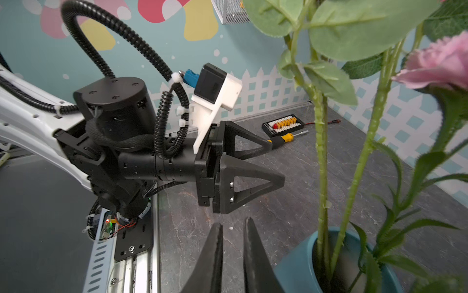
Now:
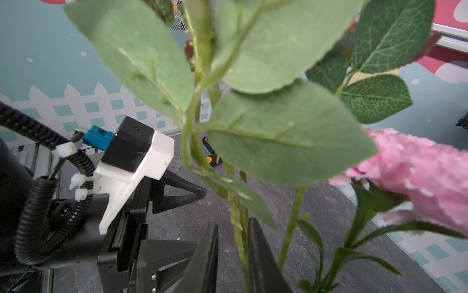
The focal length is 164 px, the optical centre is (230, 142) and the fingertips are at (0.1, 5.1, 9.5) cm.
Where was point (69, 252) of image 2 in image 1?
[176, 167]
